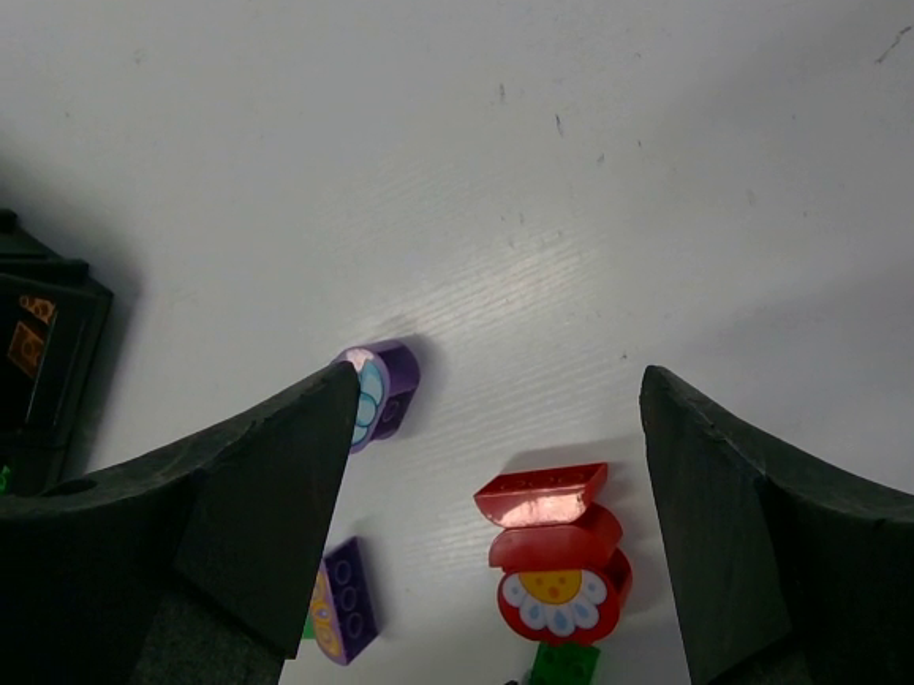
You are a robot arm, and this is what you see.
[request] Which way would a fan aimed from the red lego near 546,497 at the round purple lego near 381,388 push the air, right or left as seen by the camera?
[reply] left
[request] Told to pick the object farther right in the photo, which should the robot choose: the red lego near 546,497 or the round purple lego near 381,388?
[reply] the red lego
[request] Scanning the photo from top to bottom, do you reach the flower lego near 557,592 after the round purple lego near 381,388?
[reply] yes
